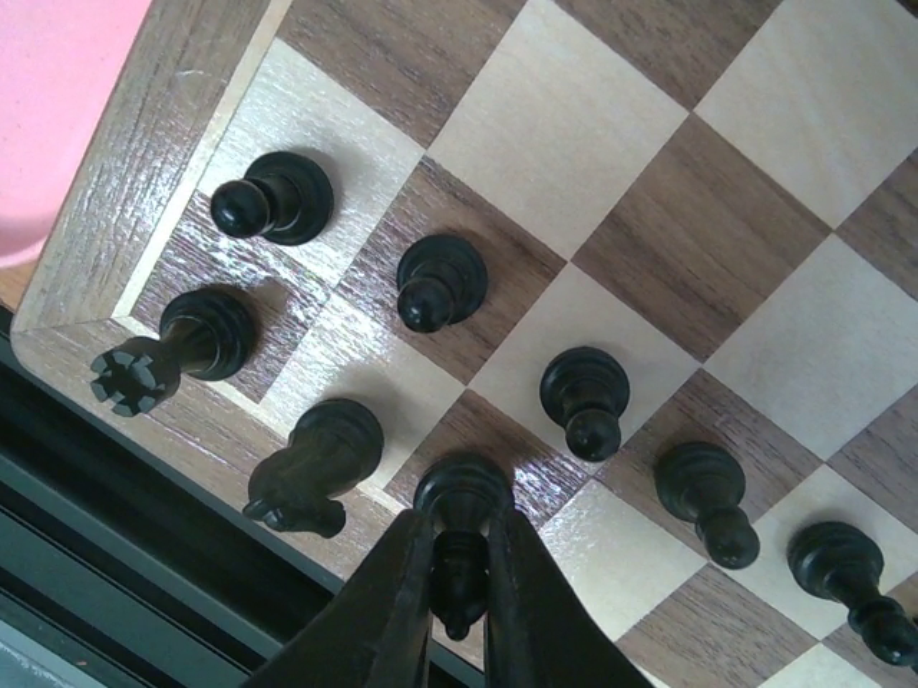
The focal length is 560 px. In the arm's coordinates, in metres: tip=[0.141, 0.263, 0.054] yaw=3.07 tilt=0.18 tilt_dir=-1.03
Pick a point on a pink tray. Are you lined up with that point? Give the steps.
Pink tray: at (65, 49)
Where the gripper would land: (466, 542)
Offset right in the image ≈ -0.090 m
Offset up in the image ≈ 0.085 m
Image right, in the arm's axes = (cos(yaw), sin(yaw)) = (cos(3.07), sin(3.07)) = (-0.997, 0.072)
Image up, in the arm's axes = (-sin(yaw), cos(yaw)) = (-0.072, -0.997)
Move = offset right × image right + offset up × image up = -0.090 × (-0.997, 0.072) + 0.085 × (-0.072, -0.997) = (0.084, -0.091) m
New position = tip + move = (0.141, 0.263) + (0.084, -0.091) = (0.225, 0.172) m
Length of the move = √(0.084² + (-0.091)²) = 0.124 m
Lined up (within 0.02 m)? 0.124 ≥ 0.02, so no
